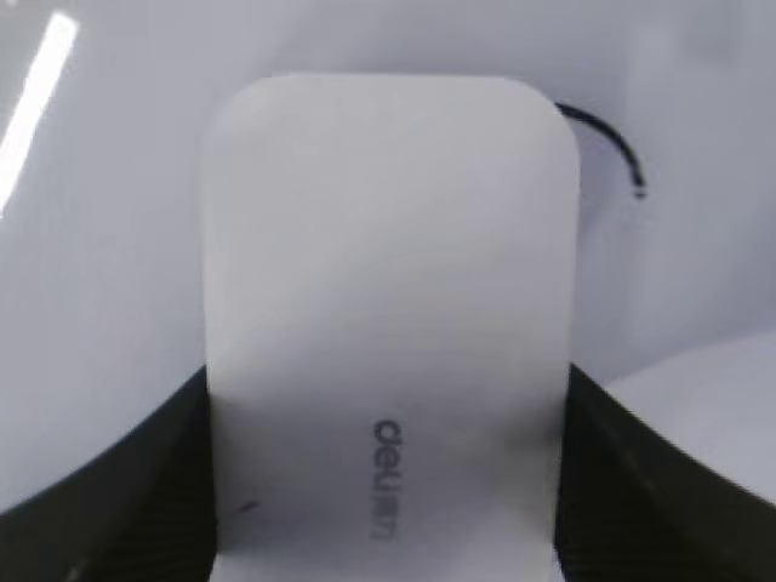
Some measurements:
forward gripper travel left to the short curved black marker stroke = 2.8 cm
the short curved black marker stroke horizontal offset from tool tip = Right: 5.1 cm
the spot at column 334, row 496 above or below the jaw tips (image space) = Below
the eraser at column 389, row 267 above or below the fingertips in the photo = Above
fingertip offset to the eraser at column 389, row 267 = Right: 0.1 cm, then up: 3.6 cm, then back: 1.7 cm
